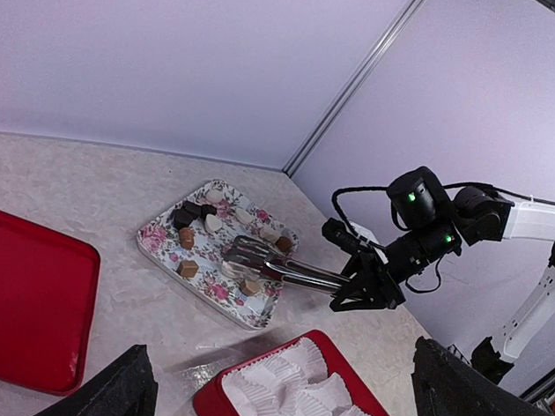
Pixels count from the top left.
[INFO] viewer distance to the spot at pixel (516, 327) (mm): 426
[INFO] camera-to-spot at pixel (417, 151) distance (mm): 781
[INFO] the spot at pixel (324, 390) distance from viewpoint (mm): 340
[INFO] the spot at pixel (170, 238)/the spot at pixel (295, 211) closer to camera: spot at pixel (170, 238)
